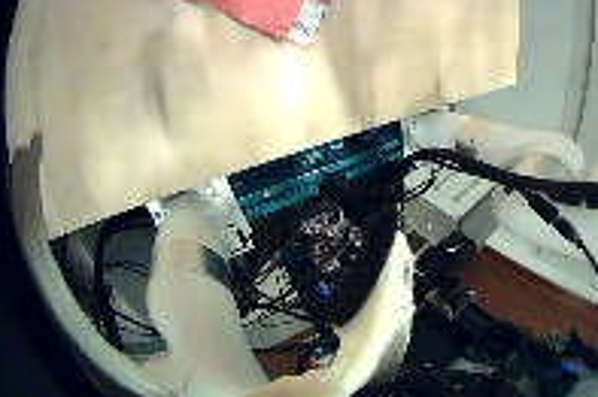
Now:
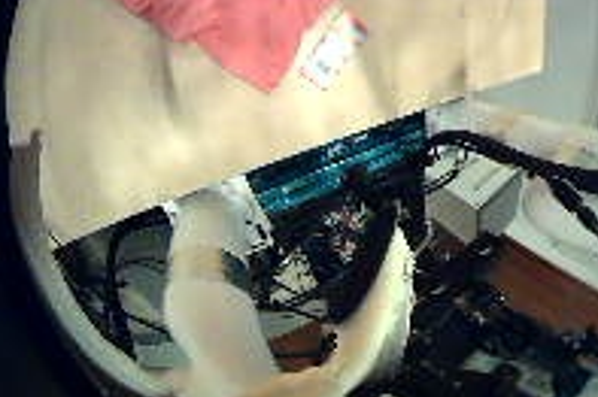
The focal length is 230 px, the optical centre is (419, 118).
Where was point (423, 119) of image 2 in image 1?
[399, 129]
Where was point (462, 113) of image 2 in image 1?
[438, 124]
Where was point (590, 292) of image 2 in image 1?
[570, 297]
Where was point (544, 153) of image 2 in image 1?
[516, 163]
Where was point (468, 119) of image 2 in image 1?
[444, 131]
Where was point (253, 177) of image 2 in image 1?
[234, 180]
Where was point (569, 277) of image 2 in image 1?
[550, 283]
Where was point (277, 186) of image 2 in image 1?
[257, 191]
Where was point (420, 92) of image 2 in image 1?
[396, 100]
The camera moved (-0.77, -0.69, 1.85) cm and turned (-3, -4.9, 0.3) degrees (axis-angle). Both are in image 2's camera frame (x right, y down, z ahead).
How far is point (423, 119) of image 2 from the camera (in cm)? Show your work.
Match in image 1: (399, 129)
Lens distortion: small
Corrected for the turn = (399, 129) rotated by (3, 4.9, -0.3) degrees = (419, 117)
Parallax in x = 419 − 423 = -4 px, too small to triangulate
Depth by eye ≈ 44.2 cm
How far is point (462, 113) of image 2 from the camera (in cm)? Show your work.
Match in image 1: (438, 124)
Lens distortion: small
Corrected for the turn = (438, 124) rotated by (3, 4.9, -0.3) degrees = (458, 112)
Parallax in x = 458 − 462 = -4 px, too small to triangulate
Depth by eye ≈ 41.5 cm
